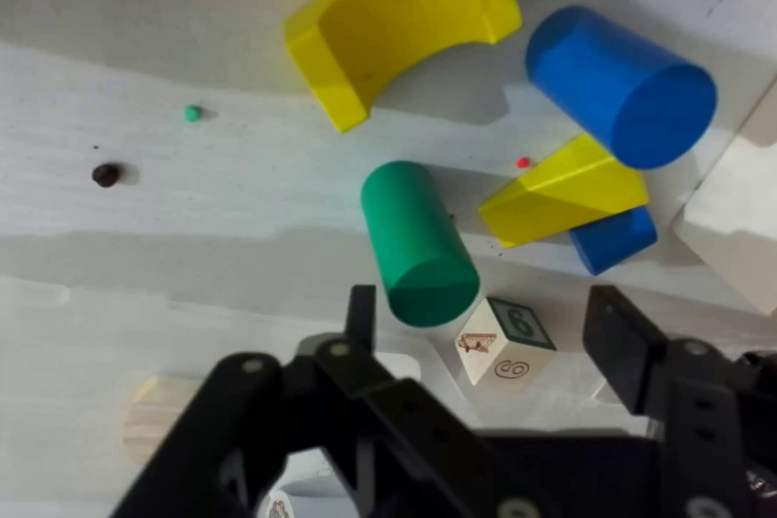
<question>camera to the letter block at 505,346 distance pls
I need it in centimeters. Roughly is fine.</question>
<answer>~23 cm</answer>
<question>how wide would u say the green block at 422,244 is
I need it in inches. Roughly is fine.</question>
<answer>~1 in</answer>
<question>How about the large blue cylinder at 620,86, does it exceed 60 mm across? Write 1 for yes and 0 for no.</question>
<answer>0</answer>
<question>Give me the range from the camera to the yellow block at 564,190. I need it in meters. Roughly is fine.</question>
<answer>~0.20 m</answer>
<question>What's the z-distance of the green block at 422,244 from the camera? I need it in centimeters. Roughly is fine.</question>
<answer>~16 cm</answer>
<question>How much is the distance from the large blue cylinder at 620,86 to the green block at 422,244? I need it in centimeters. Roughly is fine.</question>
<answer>~7 cm</answer>
